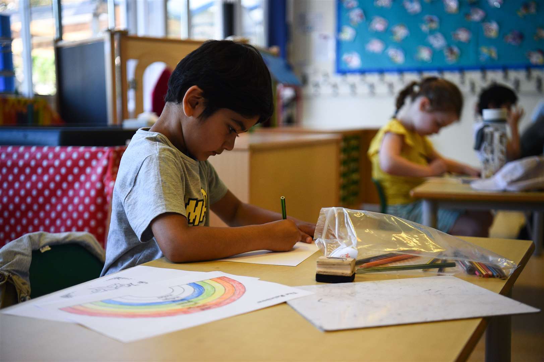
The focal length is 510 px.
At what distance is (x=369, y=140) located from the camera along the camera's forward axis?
4500 millimetres

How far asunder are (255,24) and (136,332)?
5173 millimetres

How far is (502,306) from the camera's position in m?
0.61

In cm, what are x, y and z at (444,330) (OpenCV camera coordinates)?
(18, 16, 55)

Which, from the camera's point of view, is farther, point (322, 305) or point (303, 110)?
point (303, 110)

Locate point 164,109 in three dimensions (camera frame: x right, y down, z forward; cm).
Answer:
(-22, -15, 107)

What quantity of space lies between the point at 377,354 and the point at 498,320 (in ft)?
2.34

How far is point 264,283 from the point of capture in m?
0.72

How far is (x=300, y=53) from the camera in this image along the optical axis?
5574 millimetres

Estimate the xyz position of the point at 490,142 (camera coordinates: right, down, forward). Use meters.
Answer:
(0.87, -0.15, 2.03)

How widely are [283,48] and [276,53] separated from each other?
161 cm

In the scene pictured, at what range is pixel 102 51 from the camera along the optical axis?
9.34 feet

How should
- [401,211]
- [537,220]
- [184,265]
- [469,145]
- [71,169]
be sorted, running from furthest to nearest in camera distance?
[469,145] > [537,220] > [401,211] > [71,169] > [184,265]

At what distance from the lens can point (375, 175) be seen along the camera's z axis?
2.48m

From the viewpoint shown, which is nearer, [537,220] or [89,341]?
[89,341]

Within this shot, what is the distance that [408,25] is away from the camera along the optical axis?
16.4 ft

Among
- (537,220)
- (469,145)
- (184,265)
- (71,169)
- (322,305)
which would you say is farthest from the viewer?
(469,145)

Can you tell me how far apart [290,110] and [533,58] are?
7.70ft

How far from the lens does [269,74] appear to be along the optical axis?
105cm

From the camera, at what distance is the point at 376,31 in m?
5.14

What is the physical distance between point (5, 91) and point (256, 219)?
7.08ft

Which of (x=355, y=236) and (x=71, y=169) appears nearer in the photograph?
(x=355, y=236)

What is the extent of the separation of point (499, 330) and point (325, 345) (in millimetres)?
755
